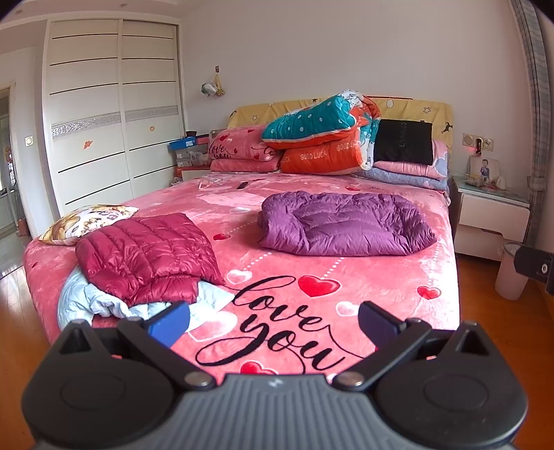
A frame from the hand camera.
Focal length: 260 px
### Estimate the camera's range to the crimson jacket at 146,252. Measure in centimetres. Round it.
45 centimetres

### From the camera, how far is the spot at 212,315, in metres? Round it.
0.44 metres

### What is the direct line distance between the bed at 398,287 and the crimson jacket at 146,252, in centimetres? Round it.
49 centimetres

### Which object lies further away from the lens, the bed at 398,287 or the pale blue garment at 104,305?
The bed

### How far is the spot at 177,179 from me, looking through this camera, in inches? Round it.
98 inches

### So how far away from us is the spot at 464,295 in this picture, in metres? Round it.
1.02 metres

